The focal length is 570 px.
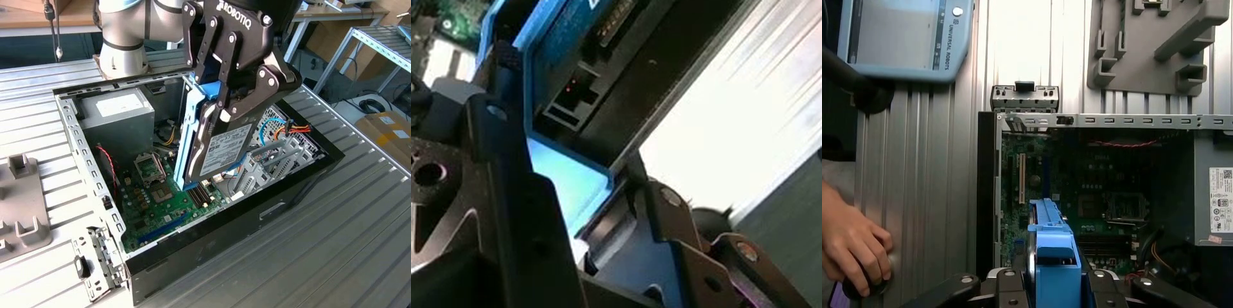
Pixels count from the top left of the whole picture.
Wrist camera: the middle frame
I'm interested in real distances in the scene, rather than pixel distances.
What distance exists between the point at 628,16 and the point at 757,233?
1.638m

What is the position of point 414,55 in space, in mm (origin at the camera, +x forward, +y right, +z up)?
(381, -142, 70)

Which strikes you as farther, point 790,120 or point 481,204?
point 790,120

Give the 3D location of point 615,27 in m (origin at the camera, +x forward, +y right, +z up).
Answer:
(0.127, 0.000, 0.028)

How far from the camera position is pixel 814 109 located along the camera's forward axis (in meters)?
0.533

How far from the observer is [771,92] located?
0.518 m

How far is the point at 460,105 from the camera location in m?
0.120

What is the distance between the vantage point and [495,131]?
10.9 centimetres

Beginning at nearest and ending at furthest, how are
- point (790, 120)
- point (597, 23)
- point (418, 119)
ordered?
point (418, 119) < point (597, 23) < point (790, 120)

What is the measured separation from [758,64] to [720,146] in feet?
0.274

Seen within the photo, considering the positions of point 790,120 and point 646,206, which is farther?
point 790,120

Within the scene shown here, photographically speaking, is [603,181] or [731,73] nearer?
[603,181]

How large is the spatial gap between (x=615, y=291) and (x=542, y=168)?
0.046m

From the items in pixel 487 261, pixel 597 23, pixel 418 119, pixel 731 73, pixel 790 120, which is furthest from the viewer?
pixel 790 120

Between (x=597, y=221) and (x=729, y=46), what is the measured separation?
1.240ft

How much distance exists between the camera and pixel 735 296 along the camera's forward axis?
10.2cm

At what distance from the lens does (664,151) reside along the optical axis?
53.9cm

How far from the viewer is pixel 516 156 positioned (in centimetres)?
10.2

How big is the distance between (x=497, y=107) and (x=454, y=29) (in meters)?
0.335

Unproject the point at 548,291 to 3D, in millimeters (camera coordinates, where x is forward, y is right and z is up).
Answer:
(76, -9, -19)

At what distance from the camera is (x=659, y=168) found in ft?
1.801

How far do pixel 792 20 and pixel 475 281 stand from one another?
0.452 m

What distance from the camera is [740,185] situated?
1.881 ft
